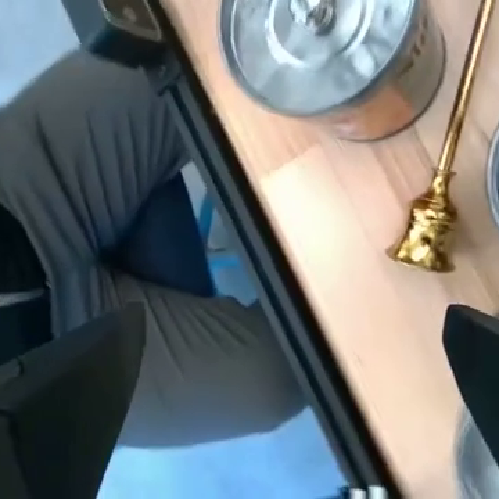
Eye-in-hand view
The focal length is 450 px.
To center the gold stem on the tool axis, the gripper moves 3.4 inches right and 1.8 inches up.
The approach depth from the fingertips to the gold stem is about 5.0 inches.
